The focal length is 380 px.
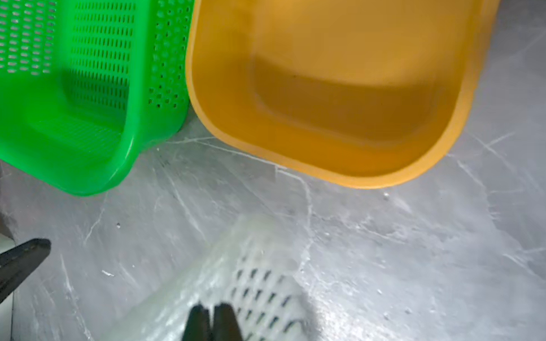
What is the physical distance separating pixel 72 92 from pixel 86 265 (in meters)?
0.18

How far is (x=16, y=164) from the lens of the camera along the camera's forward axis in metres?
0.29

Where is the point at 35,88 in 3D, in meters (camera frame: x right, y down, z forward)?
(-0.267, -0.084, 0.378)

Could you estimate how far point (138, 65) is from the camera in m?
0.22

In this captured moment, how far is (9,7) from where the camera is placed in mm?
336

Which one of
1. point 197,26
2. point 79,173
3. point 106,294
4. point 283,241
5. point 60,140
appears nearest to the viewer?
point 197,26

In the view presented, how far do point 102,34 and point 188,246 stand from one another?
223 millimetres

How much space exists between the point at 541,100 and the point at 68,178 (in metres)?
0.30

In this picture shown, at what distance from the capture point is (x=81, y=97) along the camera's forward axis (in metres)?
0.39

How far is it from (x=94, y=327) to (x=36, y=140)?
0.20 meters

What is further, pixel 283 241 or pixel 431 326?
pixel 283 241

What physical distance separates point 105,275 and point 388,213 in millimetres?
289

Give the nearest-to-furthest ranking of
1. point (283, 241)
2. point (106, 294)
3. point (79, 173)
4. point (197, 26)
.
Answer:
point (197, 26)
point (79, 173)
point (283, 241)
point (106, 294)

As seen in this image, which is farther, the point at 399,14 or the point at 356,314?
the point at 356,314

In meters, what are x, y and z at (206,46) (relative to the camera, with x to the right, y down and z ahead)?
(-0.045, -0.079, 0.246)

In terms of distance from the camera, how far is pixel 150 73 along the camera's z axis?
0.739 feet

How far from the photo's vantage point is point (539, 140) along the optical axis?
232 millimetres

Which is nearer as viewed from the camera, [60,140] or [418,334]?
[418,334]

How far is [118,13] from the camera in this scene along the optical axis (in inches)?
13.84

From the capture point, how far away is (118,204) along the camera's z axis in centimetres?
37.7

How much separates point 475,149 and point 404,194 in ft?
0.15

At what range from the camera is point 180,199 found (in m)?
0.34

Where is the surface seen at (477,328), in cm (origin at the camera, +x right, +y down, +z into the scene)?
(11.1, 8.1, 25.7)
